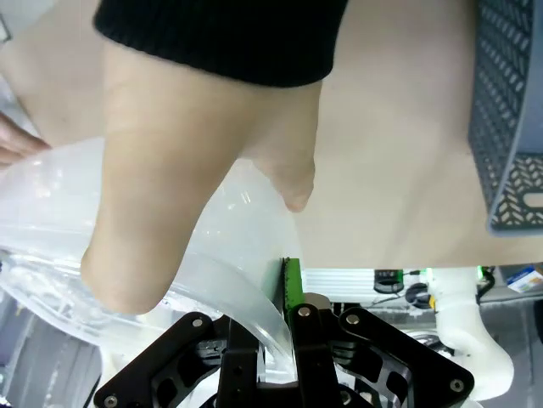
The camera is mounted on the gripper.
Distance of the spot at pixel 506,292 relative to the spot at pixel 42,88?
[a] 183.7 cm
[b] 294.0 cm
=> b
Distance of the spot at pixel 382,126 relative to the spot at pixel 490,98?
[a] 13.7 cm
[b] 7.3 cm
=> a
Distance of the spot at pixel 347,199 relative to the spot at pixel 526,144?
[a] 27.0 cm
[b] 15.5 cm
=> a
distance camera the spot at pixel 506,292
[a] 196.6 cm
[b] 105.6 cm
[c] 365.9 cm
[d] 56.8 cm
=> a
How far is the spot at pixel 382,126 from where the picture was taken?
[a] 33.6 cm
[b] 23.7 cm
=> a
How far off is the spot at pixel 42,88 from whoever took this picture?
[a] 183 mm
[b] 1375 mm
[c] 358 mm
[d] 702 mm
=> c
